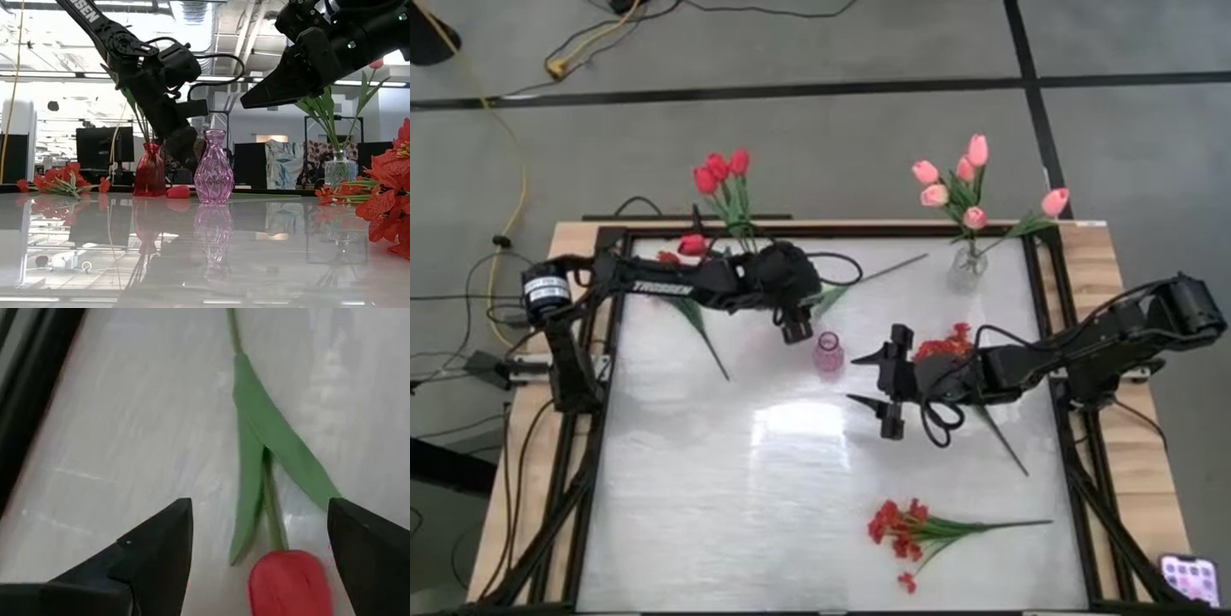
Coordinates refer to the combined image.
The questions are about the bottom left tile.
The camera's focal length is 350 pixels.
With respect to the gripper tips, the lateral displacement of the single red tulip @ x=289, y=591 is 0.014 m to the right.
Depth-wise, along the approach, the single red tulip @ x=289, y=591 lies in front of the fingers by 0.014 m.
